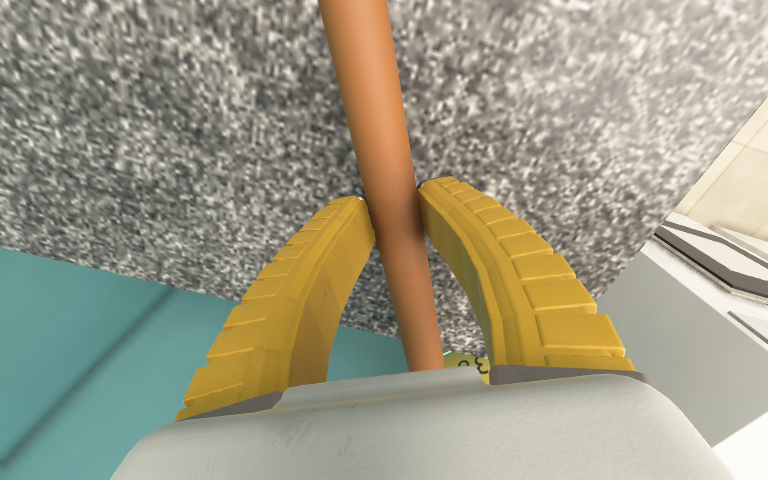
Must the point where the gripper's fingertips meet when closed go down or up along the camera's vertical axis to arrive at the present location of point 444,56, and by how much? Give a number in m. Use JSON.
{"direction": "up", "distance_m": 0.084}

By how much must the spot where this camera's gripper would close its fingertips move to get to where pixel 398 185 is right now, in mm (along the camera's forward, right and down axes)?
(-23, 0, -11)

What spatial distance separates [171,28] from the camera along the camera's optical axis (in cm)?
16.7

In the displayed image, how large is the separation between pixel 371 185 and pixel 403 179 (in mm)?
15

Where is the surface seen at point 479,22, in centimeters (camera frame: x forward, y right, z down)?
(16.2, 4.9, -11.1)

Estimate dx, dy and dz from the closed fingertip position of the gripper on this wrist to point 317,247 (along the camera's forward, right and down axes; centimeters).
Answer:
(-4.6, -3.2, 1.7)

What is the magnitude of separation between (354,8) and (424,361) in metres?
0.19

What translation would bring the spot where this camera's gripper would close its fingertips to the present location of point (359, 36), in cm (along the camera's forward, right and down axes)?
(-5.3, -1.5, -6.0)

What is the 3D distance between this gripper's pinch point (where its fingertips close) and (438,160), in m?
0.05

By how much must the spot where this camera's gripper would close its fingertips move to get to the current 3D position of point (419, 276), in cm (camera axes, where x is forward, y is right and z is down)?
(0.3, 1.3, 3.4)

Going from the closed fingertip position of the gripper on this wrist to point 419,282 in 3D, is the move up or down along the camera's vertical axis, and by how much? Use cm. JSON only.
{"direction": "down", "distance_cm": 3.7}

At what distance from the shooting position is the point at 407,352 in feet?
0.67

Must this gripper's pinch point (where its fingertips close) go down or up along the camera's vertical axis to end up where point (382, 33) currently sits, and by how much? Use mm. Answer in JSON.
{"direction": "up", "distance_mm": 63}

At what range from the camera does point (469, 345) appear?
0.915 ft

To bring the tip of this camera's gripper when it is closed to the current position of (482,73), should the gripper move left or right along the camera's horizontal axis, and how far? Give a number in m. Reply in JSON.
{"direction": "right", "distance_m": 0.048}

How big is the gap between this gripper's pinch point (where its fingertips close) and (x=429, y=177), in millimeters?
50

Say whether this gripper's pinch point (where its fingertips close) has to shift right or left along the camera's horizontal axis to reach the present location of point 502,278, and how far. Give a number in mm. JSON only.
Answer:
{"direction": "right", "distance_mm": 25}

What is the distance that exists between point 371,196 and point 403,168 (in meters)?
0.02

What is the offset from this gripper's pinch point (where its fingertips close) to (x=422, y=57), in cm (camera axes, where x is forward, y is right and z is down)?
(0.2, 1.5, -8.4)

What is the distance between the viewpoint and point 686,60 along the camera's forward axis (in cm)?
16.8
